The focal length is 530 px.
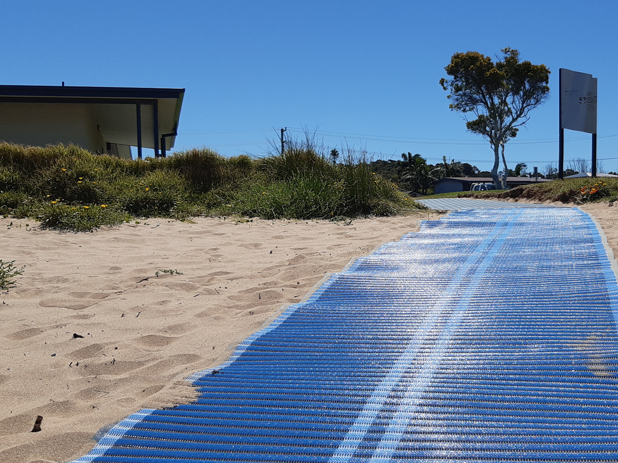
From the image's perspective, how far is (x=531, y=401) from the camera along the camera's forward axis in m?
1.66

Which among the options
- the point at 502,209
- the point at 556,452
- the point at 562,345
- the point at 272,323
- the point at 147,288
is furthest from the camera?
the point at 502,209

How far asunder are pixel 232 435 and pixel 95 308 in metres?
1.51

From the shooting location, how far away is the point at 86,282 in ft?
10.8

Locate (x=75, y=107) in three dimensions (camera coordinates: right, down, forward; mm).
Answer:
(-5225, -2785, 12283)

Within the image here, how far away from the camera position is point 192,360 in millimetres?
2153

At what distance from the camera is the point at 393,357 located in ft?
6.69

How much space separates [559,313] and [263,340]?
1.34 metres

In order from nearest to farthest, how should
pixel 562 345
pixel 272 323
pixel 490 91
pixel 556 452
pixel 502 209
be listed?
pixel 556 452 → pixel 562 345 → pixel 272 323 → pixel 502 209 → pixel 490 91

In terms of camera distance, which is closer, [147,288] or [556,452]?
[556,452]

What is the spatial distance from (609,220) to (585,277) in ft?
8.99

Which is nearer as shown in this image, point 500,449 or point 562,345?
point 500,449

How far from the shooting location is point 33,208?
595 centimetres

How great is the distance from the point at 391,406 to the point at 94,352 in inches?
50.3

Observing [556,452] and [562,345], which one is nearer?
[556,452]

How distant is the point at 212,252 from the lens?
4.25m

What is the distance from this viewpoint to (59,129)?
1232 cm

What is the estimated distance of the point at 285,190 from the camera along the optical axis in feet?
23.2

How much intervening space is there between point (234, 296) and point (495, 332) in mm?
1428

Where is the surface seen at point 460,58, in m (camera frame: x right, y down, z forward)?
(7.01, -8.01, 24.21)

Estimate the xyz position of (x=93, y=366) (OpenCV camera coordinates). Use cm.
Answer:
(-83, 52, 212)

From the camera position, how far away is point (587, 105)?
11490 millimetres

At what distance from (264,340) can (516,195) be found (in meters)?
9.62
